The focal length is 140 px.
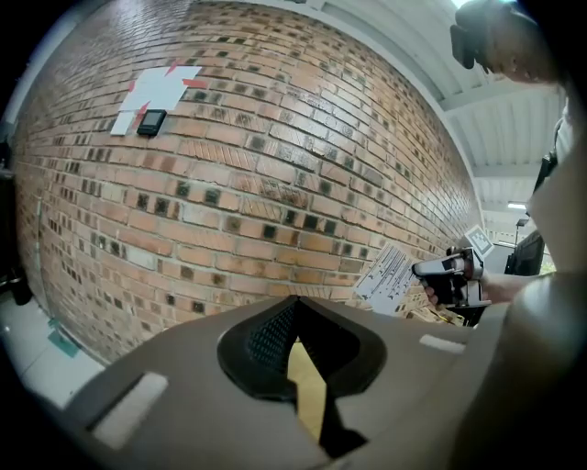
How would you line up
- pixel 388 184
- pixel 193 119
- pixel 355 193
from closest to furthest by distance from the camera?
pixel 193 119
pixel 355 193
pixel 388 184

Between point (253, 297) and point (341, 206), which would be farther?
point (341, 206)

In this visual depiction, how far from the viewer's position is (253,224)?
15.47 inches

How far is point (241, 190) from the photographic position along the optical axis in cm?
37.0

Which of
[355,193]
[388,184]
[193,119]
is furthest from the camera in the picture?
[388,184]

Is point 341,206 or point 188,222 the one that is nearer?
point 188,222

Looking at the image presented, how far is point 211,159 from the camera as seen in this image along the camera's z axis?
33.3cm

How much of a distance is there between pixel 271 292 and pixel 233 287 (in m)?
0.13

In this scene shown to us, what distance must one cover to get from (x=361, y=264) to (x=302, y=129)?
0.55 m

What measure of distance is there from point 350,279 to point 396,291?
319mm

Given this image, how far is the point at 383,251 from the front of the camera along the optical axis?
0.851 feet

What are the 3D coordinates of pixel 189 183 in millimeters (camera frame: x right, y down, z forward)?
(-297, -134, 325)

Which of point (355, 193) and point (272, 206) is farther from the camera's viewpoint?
point (355, 193)

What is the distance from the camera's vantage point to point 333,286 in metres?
0.50

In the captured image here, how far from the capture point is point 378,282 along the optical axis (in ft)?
0.77

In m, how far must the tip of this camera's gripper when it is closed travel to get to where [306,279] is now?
0.38

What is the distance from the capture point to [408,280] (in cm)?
21.8

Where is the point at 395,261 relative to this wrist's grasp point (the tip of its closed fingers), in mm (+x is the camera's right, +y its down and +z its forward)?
(198, 9, 133)

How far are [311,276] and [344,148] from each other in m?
0.47

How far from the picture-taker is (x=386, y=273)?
23.8cm

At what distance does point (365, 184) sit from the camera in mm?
484

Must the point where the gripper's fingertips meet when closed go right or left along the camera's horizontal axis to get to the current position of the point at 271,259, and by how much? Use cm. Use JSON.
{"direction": "left", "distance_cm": 7.9}

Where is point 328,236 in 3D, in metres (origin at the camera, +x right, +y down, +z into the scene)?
(0.117, 0.020, 0.466)

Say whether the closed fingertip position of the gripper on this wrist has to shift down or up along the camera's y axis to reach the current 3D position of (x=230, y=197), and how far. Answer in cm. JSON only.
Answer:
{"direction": "up", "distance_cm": 14.6}

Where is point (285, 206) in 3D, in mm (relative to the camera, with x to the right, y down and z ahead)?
(-27, -74, 412)

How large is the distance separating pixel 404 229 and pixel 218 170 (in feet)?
2.66

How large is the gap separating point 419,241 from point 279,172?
0.86 m
